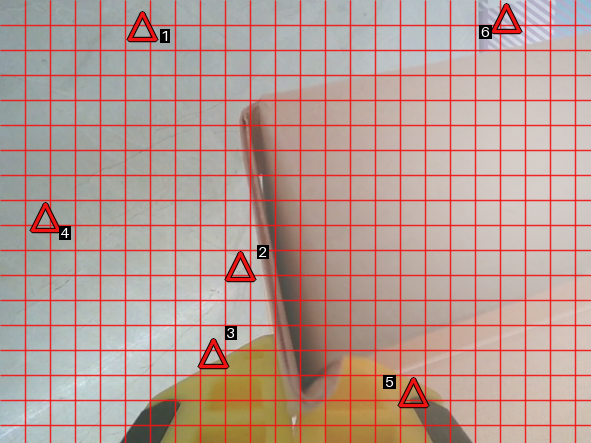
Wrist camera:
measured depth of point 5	64 mm
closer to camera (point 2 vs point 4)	Point 4
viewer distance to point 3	270 mm
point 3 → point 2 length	67 mm
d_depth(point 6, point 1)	351 mm
